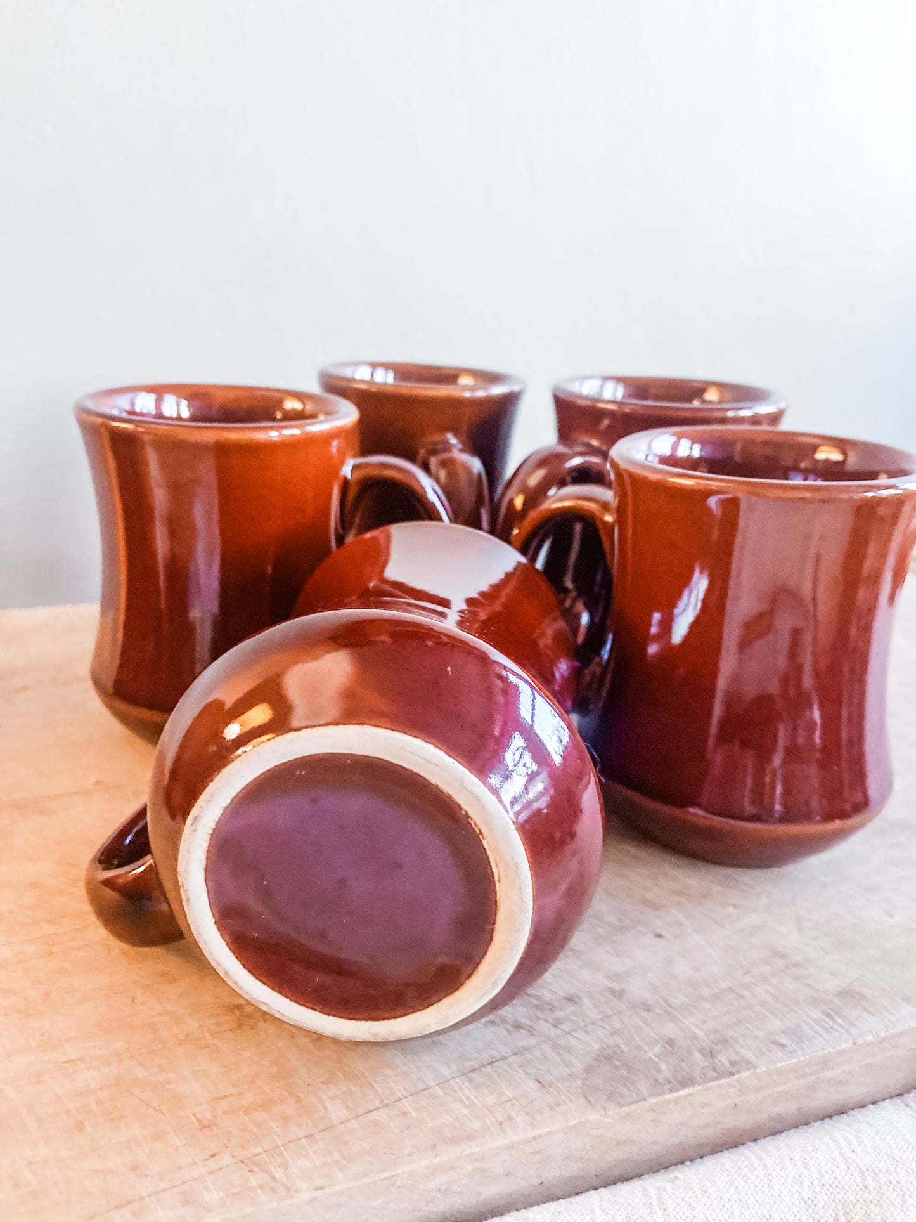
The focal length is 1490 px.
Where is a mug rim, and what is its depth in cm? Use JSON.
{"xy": [191, 427], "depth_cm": 36.4}
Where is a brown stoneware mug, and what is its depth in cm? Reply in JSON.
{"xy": [373, 797], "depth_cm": 28.7}
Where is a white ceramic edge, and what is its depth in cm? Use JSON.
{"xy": [423, 767], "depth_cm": 28.3}
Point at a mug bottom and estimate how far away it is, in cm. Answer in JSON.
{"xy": [357, 884], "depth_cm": 29.0}
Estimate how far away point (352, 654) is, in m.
0.293
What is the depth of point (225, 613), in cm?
39.0
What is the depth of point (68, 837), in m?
0.371
